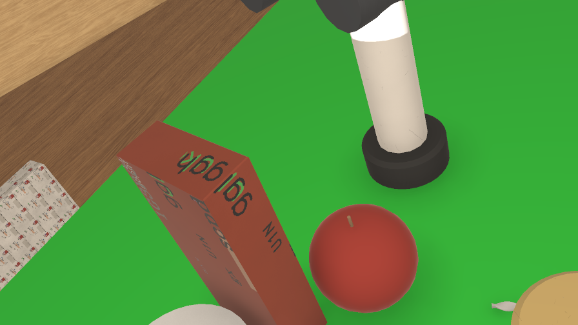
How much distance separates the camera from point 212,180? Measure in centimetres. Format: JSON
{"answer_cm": 31.5}

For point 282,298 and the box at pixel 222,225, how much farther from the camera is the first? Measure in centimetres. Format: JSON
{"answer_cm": 6.5}

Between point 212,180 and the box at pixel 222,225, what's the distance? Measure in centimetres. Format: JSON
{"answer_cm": 2.8}

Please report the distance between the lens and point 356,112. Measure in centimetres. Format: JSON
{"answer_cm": 62.3}

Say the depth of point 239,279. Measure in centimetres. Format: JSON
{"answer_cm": 37.3}

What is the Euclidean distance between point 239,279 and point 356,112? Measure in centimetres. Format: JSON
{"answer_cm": 30.5}

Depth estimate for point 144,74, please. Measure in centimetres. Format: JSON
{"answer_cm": 270.1}

